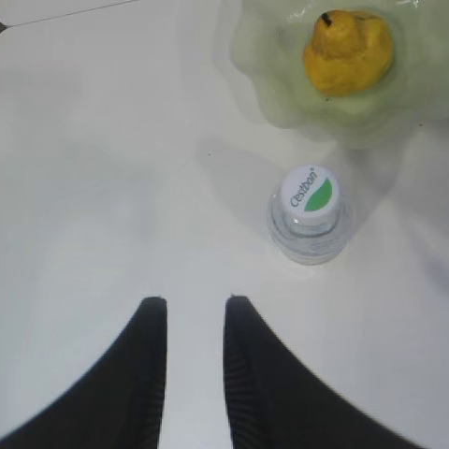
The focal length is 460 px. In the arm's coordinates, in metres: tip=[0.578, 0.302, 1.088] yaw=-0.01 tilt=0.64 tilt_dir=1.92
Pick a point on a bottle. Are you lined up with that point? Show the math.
Bottle: pixel (311, 217)
Spot straight below the gripper: (277, 318)
Offset right in the picture ≈ 0.032 m
Offset up in the picture ≈ 0.056 m
Picture right, in the arm's axes = (cos(yaw), sin(yaw)) = (cos(-0.01), sin(-0.01)) = (1.000, -0.010)
Picture up, in the arm's axes = (-sin(yaw), cos(yaw)) = (0.010, 1.000)
Move = offset right × picture right + offset up × picture up = 0.032 × (1.000, -0.010) + 0.056 × (0.010, 1.000) = (0.033, 0.056) m
Goal = tip + move = (0.578, 0.302) + (0.033, 0.056) = (0.611, 0.358) m
Length of the move = √(0.033² + 0.056²) = 0.065 m
Lined up (within 0.02 m)? 0.065 ≥ 0.02, so no
